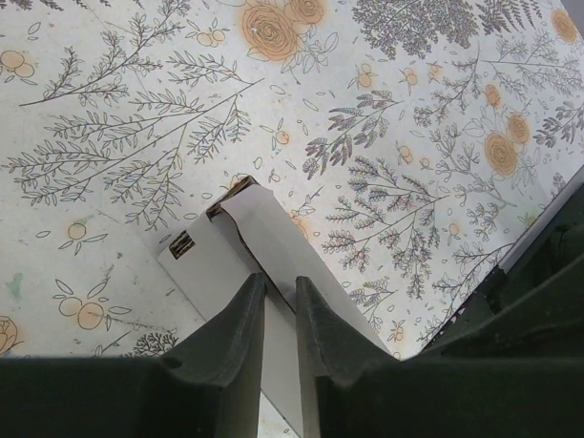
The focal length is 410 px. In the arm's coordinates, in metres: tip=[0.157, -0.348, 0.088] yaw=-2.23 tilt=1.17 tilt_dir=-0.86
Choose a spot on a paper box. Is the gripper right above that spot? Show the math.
Paper box: at (249, 234)
Spot straight below the gripper: (282, 284)
Error right in the picture ≈ -0.014 m
Error up in the picture ≈ 0.017 m
Picture right, in the arm's axes = (cos(yaw), sin(yaw)) = (cos(-2.23), sin(-2.23)) = (-0.612, -0.790)
Picture up, in the arm's axes = (-sin(yaw), cos(yaw)) = (0.790, -0.612)
Move = error right × picture right + error up × picture up = -0.014 × (-0.612, -0.790) + 0.017 × (0.790, -0.612) = (0.022, 0.001) m
New position = tip + move = (0.157, -0.348) + (0.022, 0.001) = (0.179, -0.347) m
Distance to move = √(0.022² + 0.001²) = 0.022 m
Lined up (within 0.02 m)? 0.022 ≥ 0.02, so no
